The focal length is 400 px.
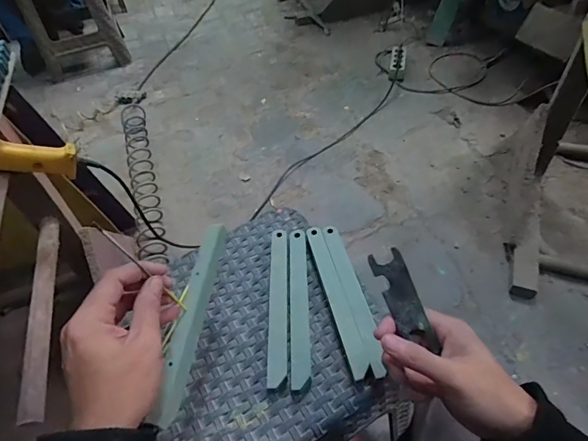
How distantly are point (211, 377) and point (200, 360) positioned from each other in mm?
24

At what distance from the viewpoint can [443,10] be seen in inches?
68.04

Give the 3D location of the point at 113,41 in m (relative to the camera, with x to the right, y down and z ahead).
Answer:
(-0.843, -0.832, 1.876)

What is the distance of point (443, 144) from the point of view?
1.39 m

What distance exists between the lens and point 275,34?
202.1 centimetres

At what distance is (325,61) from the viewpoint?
180.5cm

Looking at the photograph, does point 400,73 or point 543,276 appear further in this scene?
point 400,73

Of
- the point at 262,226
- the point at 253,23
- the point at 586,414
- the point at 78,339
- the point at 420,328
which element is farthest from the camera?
the point at 253,23

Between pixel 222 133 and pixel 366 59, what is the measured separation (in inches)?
29.80

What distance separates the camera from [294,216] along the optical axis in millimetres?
570

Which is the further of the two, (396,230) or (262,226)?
(396,230)

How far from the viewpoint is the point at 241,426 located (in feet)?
1.30

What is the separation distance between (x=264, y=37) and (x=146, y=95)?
2.202ft

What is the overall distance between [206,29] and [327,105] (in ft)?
3.24

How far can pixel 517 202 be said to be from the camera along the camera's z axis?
3.654ft

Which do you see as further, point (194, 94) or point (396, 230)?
point (194, 94)

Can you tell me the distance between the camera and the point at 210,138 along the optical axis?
59.66 inches

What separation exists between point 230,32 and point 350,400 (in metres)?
2.07

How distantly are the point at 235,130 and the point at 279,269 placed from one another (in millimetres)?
1142

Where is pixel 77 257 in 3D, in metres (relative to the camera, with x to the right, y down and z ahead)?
(-0.450, 0.076, 0.836)

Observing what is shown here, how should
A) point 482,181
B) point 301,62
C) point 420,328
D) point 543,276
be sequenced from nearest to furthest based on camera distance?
point 420,328
point 543,276
point 482,181
point 301,62

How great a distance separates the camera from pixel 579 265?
1.04 m

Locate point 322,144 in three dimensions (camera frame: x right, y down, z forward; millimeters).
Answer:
(99, -264, 1408)
